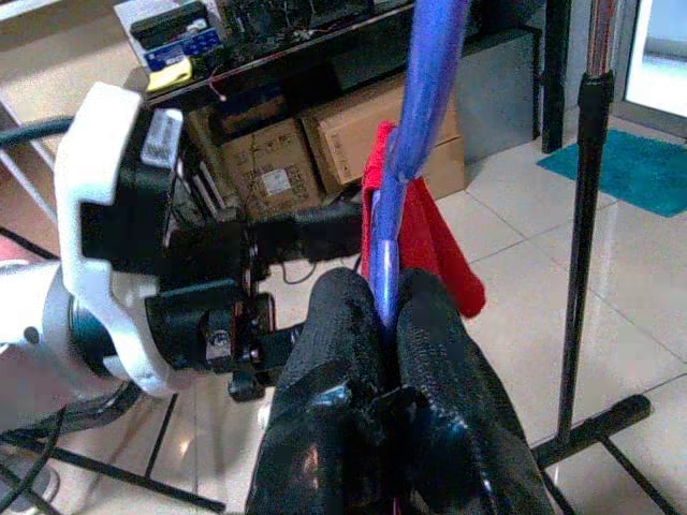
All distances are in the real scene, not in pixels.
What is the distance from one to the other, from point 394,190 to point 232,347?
107 millimetres

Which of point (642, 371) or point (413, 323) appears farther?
point (642, 371)

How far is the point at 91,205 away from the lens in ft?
0.376

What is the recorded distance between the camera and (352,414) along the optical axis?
5.8cm

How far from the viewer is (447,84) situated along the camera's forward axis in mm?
62

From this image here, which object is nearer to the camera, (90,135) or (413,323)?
(413,323)

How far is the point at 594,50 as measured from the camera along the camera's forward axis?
1.440 ft

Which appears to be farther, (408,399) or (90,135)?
(90,135)

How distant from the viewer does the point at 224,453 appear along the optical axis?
1.027 meters

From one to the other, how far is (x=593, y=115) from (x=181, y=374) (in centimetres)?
49.5

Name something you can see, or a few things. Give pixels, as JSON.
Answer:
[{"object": "purple hanger", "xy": [424, 97]}]

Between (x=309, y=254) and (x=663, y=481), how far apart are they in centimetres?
89.3

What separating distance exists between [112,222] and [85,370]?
0.077m

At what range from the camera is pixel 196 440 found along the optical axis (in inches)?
42.22

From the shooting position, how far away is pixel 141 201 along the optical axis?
118mm

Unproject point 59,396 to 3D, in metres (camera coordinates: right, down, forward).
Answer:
(-0.111, 0.056, 0.168)

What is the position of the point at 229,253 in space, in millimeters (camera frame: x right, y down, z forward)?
(-42, 0, 158)

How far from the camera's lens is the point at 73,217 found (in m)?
0.116
